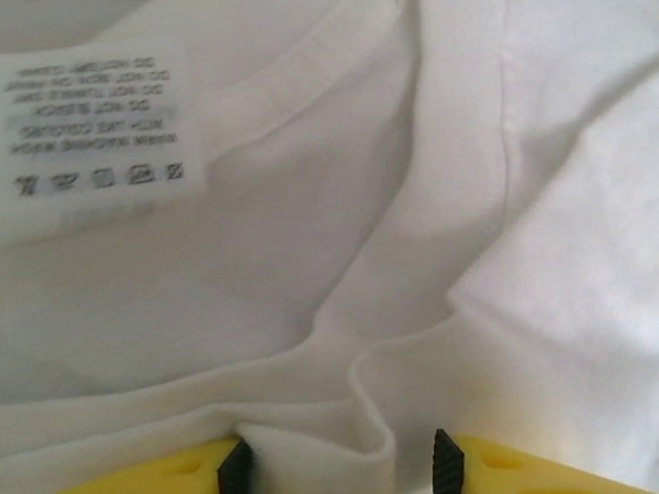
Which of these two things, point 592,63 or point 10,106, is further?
point 592,63

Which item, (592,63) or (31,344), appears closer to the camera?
(31,344)

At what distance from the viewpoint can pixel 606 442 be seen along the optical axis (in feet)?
0.37

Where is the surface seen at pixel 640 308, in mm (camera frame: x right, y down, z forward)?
(73, 15, 123)

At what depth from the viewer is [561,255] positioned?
0.394ft

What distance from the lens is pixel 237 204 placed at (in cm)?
10.2

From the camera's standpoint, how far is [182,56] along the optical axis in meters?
0.10

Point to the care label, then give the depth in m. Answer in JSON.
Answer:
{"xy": [103, 119], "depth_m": 0.092}

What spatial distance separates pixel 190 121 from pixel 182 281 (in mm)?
30

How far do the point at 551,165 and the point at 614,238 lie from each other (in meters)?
0.02

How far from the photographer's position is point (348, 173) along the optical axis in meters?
0.11

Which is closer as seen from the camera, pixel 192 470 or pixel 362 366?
pixel 192 470

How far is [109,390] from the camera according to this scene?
0.294 feet

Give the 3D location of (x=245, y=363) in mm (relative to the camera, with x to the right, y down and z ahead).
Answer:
(-15, 21, 96)

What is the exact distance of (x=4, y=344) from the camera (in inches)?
3.41

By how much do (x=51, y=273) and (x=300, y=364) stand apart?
0.153 ft

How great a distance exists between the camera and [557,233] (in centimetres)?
12.2

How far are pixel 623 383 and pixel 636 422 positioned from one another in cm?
1.0
